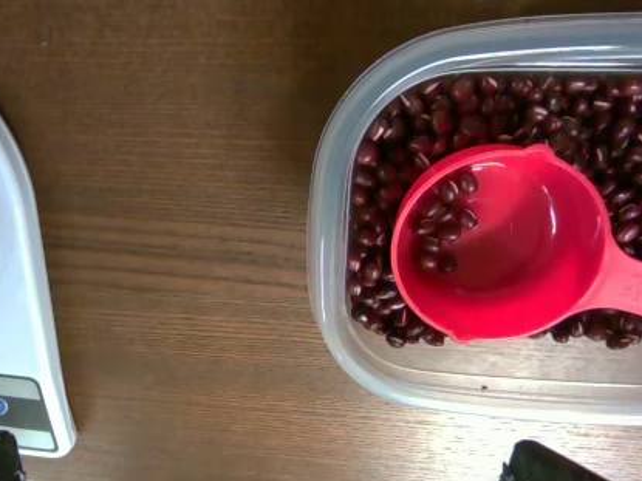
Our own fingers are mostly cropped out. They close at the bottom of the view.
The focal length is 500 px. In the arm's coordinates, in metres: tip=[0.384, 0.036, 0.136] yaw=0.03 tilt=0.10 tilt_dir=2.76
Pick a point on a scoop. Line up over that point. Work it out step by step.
Scoop: pixel (545, 268)
Spot straight below the gripper: (300, 234)
Offset right in the picture: about 0.080 m
Offset up in the picture: about 0.012 m (as if seen from straight overhead; perspective puts the point's pixel below the landing spot)
Picture right, in the arm's axes = (cos(yaw), sin(yaw)) = (cos(0.03), sin(0.03)) = (1.000, 0.030)
Picture up, in the arm's axes = (-sin(yaw), cos(yaw)) = (-0.030, 1.000)
Move = offset right * picture right + offset up * picture up = 0.080 * (1.000, 0.030) + 0.012 * (-0.030, 1.000) = (0.080, 0.014) m
Target = tip + move = (0.384, 0.036) + (0.080, 0.014) = (0.464, 0.050) m
Length of the move = sqrt(0.080^2 + 0.014^2) = 0.081 m
Lined up before moving (within 0.02 m)? 0.081 >= 0.02, so no
